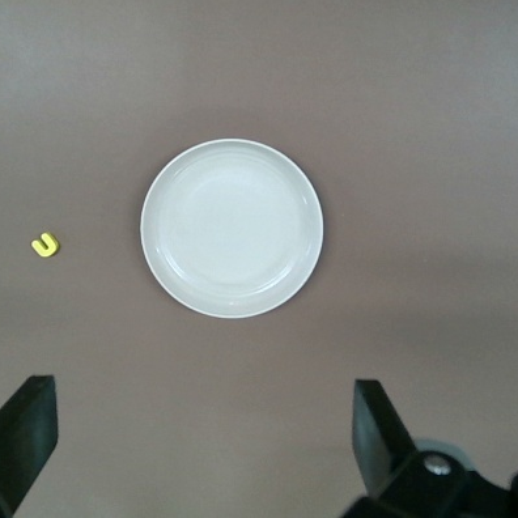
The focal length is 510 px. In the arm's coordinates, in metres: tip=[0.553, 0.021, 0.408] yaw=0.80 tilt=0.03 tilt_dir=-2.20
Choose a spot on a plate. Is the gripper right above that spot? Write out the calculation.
Plate: at (232, 220)
Where the gripper would land: (240, 215)
Gap right in the picture ≈ -0.009 m
Gap up in the picture ≈ -0.006 m
Picture right, in the arm's axes = (cos(yaw), sin(yaw)) = (cos(0.80), sin(0.80)) = (0.697, 0.717)
Picture up, in the arm's axes = (-sin(yaw), cos(yaw)) = (-0.717, 0.697)
Move = gap right × picture right + gap up × picture up = -0.009 × (0.697, 0.717) + (-0.006) × (-0.717, 0.697) = (-0.002, -0.011) m
New position = tip + move = (0.553, 0.021) + (-0.002, -0.011) = (0.551, 0.010) m
Length of the move = √((-0.002)² + (-0.011)²) = 0.011 m
Lined up (within 0.02 m)? 0.011 < 0.02, so yes
